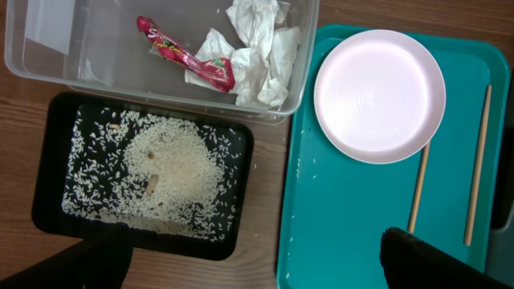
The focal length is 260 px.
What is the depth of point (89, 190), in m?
0.374
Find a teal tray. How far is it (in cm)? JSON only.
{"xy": [345, 205], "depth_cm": 38.5}
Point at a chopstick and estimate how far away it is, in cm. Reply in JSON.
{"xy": [479, 160], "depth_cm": 38.5}
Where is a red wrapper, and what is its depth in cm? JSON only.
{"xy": [213, 69], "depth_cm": 34.2}
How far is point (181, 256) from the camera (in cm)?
38.2
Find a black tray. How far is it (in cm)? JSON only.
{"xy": [54, 221], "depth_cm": 37.0}
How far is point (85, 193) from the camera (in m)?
0.374
